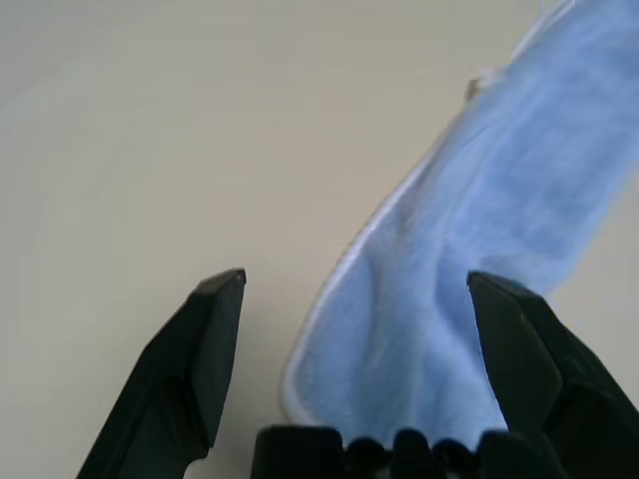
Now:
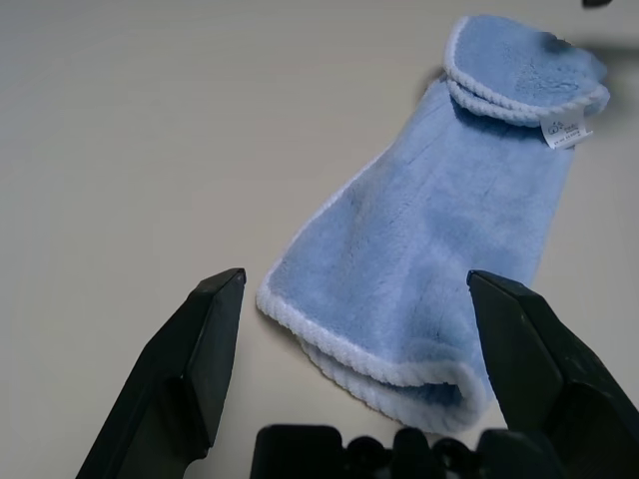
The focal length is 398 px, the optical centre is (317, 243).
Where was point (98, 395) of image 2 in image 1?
[283, 339]
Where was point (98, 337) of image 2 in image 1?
[275, 292]
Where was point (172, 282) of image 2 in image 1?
[329, 251]
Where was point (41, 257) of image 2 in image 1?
[219, 214]
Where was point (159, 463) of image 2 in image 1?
on the gripper
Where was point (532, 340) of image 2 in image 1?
on the gripper
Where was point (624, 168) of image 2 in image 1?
out of view
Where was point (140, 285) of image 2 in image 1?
[303, 250]
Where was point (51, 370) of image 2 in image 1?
[245, 314]
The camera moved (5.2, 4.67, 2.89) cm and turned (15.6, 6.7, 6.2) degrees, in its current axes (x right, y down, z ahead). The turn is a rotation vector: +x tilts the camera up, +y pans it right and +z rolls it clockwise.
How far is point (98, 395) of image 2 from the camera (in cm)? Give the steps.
Match in image 1: (283, 339)
Lens distortion: small
With the camera's turn undone = (283, 339) rotated by (-15.6, -6.7, -6.2) degrees = (247, 474)
Shift in x = 247 - 98 = 149 px
Pixels from centre = 247 - 317 = -70 px
Depth = (focal length * move right - pixels from centre * move ahead) / shift = (398 * 5.2 - (-70) * 2.89) / 149 = (2069.6 - (-202.3)) / 149 = 2271.9 / 149 = 15.2 cm
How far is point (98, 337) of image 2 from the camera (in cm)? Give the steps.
Match in image 1: (275, 292)
Lens distortion: small
With the camera's turn undone = (275, 292) rotated by (-15.6, -6.7, -6.2) degrees = (234, 418)
Shift in x = 234 - 98 = 136 px
Pixels from centre = 234 - 317 = -83 px
Depth = (focal length * move right - pixels from centre * move ahead) / shift = (398 * 5.2 - (-83) * 2.89) / 136 = (2069.6 - (-239.87)) / 136 = 2309.47 / 136 = 17.0 cm
